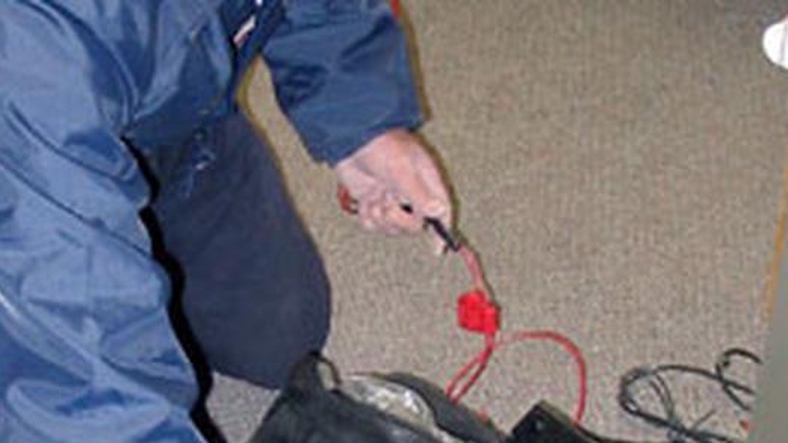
Looking at this photo, what's the depth of the black wire located at (678, 425)? (Unit: m) Use a full sentence. Answer: In this image, the depth of the black wire located at (678, 425) is roughly 3.01 meters.
From where this photo was taken, how far away is the red wire located at (505, 340)? (Unit: m) Use a full sentence. Answer: The depth of the red wire located at (505, 340) is 3.15 meters.
Not the pixel distance, the real one: how far is the red wire located at (505, 340) from the black wire located at (678, 425)? (Unit: m) Use a full sentence. Answer: distance from the red wire located at (505, 340) to the black wire located at (678, 425) is roughly 0.25 meters
